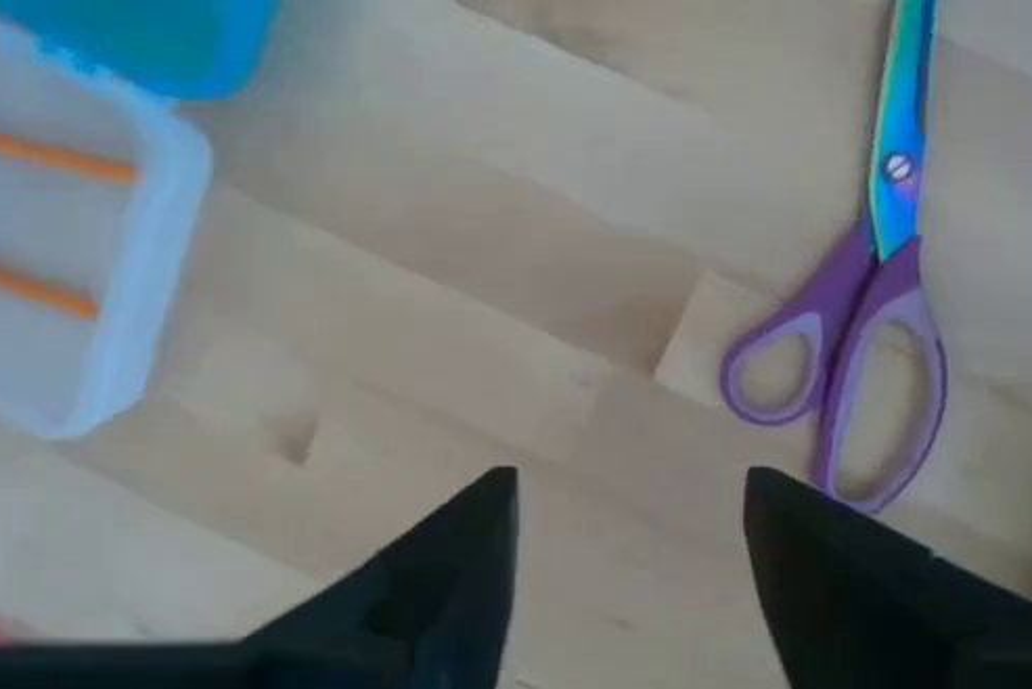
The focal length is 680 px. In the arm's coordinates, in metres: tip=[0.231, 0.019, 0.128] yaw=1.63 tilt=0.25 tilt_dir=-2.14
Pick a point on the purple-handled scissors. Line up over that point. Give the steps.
Purple-handled scissors: pixel (863, 334)
Spot straight below the gripper: (686, 345)
Gap right in the picture ~ 0.059 m
Gap up in the picture ~ 0.005 m
Picture right, in the arm's axes = (cos(yaw), sin(yaw)) = (cos(1.63), sin(1.63)) = (-0.059, 0.998)
Picture up, in the arm's axes = (-sin(yaw), cos(yaw)) = (-0.998, -0.059)
Move = gap right * picture right + gap up * picture up = 0.059 * (-0.059, 0.998) + 0.005 * (-0.998, -0.059) = (-0.008, 0.059) m
Target = tip + move = (0.231, 0.019) + (-0.008, 0.059) = (0.223, 0.078) m
Length of the move = sqrt((-0.008)**2 + 0.059**2) = 0.060 m
Already lined up (within 0.02 m)? 0.060 >= 0.02, so no
